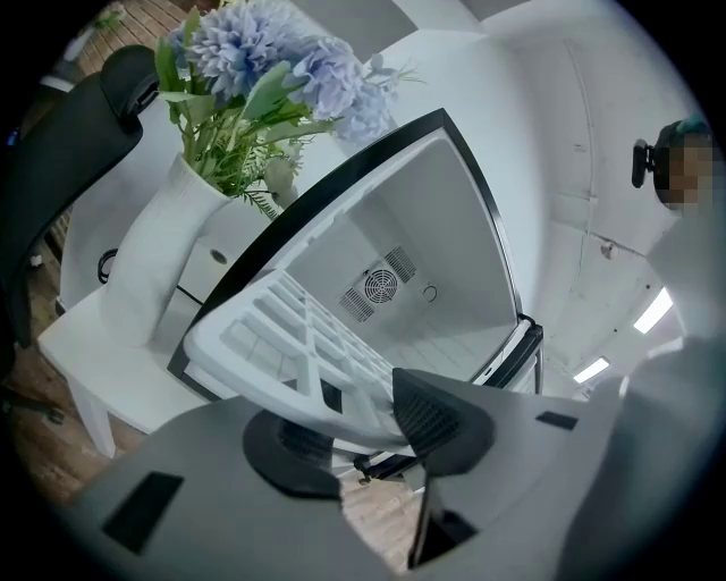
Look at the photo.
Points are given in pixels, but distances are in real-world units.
Distance between the point at [478, 309] and the point at [479, 308] please
No need to be exact. Don't use digits.
=> five millimetres
Give the depth of the point at [253, 230] relative to the camera. No need to be exact. Don't use digits.
=> four hundred seventy-six millimetres
What's the z-distance of the point at [461, 334] from the camera? No need to be exact. Don't use digits.
=> three hundred forty millimetres
Distance of the point at [461, 334] relative to the point at [415, 278]? No need to be exact. Don't use digits.
=> one hundred sixty-five millimetres
So how far away from us is the point at [346, 292] in this picture? No need to be exact. Don't use digits.
=> three hundred seventy millimetres
Which of these is closer to the viewer: the point at [479, 308] or the point at [415, 278]?
=> the point at [479, 308]
please estimate depth for the point at [398, 278]
No need to be exact. Don't use digits.
=> three hundred ninety-one millimetres
